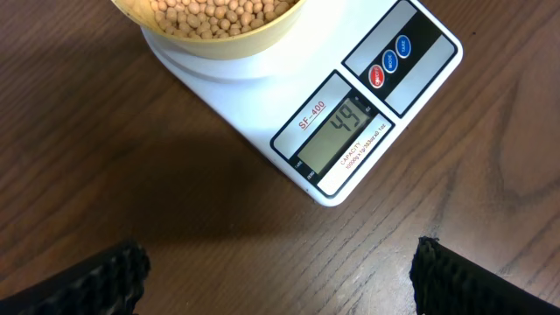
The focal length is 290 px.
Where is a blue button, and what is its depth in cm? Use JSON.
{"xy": [403, 45], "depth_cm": 19.1}
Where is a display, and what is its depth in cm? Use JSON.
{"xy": [346, 121], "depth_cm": 18.3}
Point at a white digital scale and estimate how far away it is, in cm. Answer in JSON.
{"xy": [321, 97], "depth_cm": 18.2}
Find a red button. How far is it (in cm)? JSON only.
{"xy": [376, 71], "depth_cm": 18.8}
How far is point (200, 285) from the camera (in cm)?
17.9
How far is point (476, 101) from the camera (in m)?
0.20
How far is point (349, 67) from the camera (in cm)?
18.6
